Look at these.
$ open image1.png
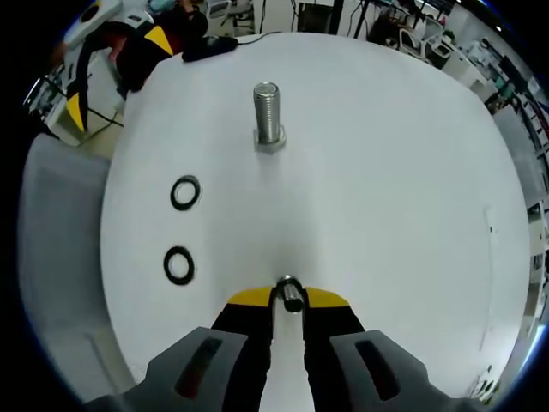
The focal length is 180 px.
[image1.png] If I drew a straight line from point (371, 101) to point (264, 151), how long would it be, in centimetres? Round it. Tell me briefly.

The segment joining point (371, 101) and point (264, 151) has a length of 17 cm.

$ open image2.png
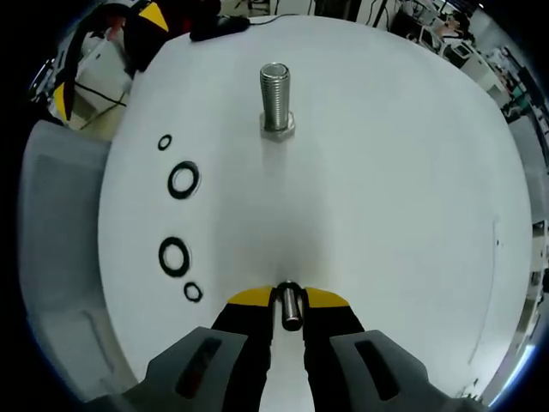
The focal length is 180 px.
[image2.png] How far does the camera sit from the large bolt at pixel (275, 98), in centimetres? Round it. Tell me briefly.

Along the camera's viewing axis, the large bolt at pixel (275, 98) is 10 cm out.

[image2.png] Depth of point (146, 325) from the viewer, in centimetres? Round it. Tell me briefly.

Seen from the camera, point (146, 325) lies at a depth of 12 cm.

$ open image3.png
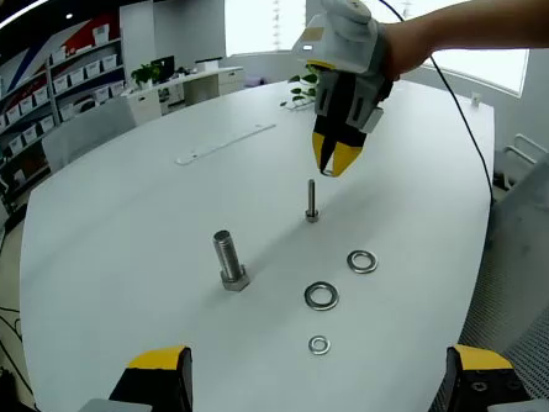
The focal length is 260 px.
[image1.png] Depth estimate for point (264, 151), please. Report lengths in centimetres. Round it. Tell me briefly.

The estimated depth of point (264, 151) from the camera is 17 cm.

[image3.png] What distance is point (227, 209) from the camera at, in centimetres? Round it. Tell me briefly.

Along the camera's viewing axis, point (227, 209) is 40 cm out.

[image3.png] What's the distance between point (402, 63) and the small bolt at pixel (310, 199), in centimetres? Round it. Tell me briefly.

Going straight from point (402, 63) to the small bolt at pixel (310, 199) covers 20 cm.

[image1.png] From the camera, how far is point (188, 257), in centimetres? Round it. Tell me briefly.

In camera coordinates, point (188, 257) has a depth of 14 cm.

